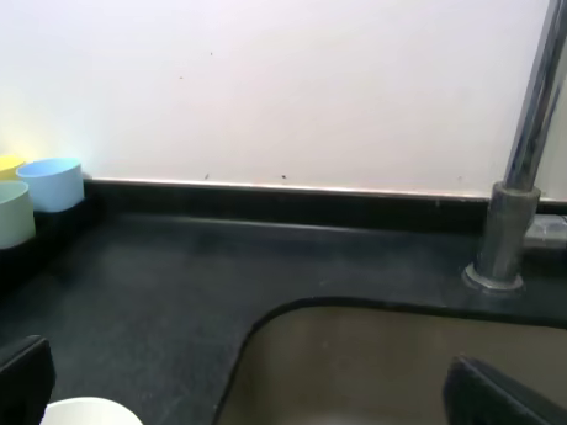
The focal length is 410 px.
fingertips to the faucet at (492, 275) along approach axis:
25.6 cm
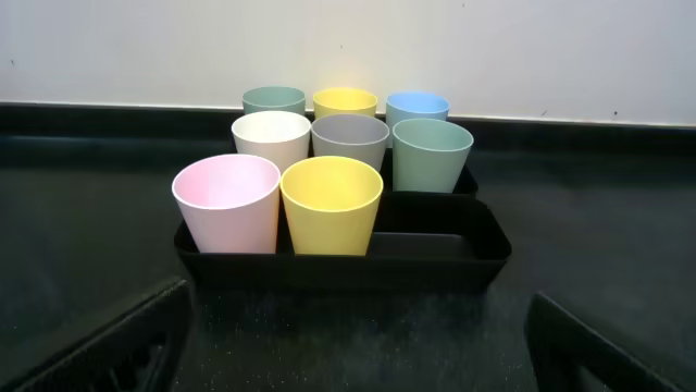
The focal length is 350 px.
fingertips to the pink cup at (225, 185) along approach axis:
18.6 cm
